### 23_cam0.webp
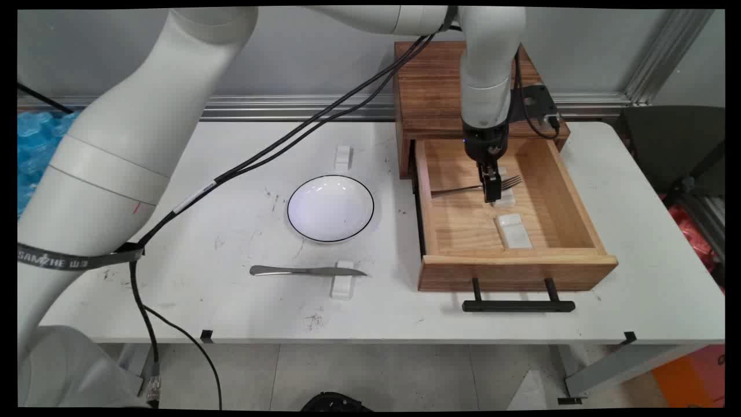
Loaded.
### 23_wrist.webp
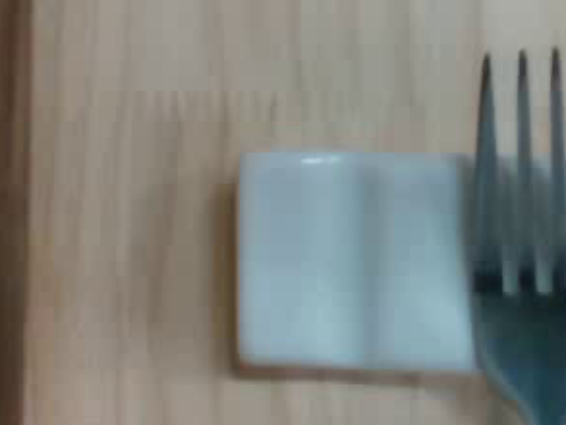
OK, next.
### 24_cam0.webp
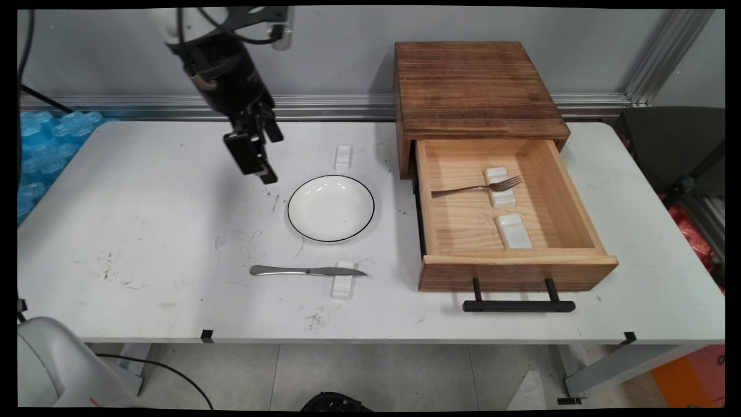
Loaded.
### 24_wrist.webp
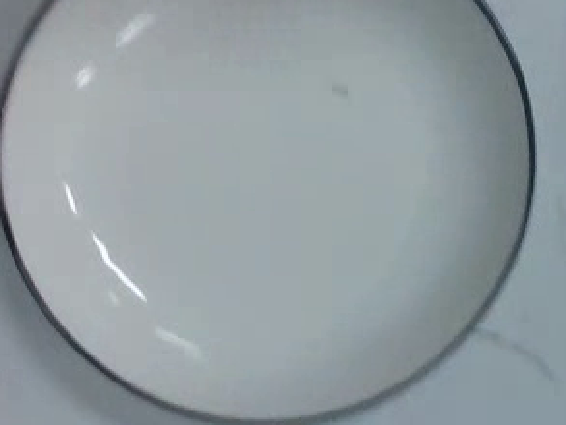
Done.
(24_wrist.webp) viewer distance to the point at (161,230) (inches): 16.5
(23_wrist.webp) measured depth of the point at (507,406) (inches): 9.6
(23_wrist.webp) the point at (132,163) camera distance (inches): 10.4
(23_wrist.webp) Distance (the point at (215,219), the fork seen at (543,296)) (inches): 3.0
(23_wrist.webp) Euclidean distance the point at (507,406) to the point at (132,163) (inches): 3.9
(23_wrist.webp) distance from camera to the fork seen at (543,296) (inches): 8.8
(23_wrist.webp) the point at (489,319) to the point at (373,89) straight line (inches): 2.3
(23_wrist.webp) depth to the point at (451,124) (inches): 9.8
